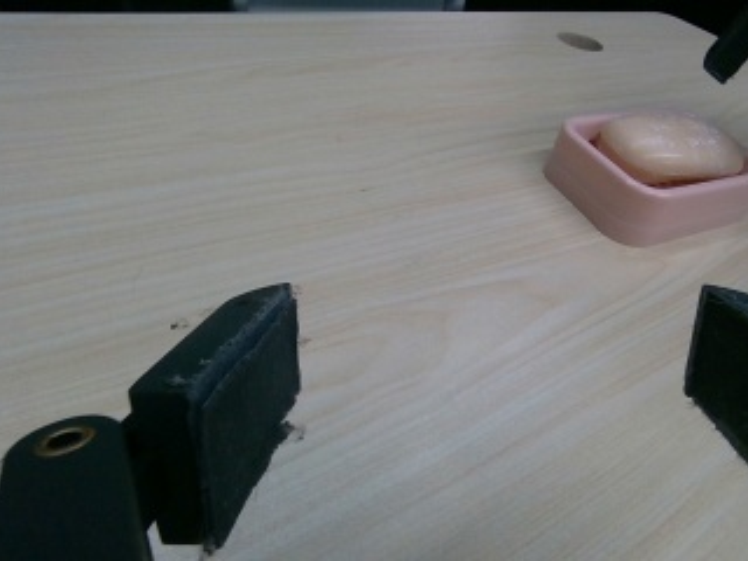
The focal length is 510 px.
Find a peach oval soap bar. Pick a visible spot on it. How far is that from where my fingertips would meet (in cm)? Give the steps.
Where the fingertips would meet: pixel (492, 314), depth: about 11.4 cm
Peach oval soap bar: pixel (669, 150), depth: about 28.2 cm
Forward = object depth - fingertip depth = 28.2 - 11.4 = 16.8 cm
Right of the fingertips: about 11.4 cm
Down from the fingertips: about -8.0 cm
Straight-line distance = sqrt(forward^2 + right^2 + down^2) = sqrt(16.8^2 + 11.4^2 + (-8.0)^2) = 21.8 cm
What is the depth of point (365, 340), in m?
0.20
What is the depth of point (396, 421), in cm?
18.2
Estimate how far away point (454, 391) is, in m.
0.20
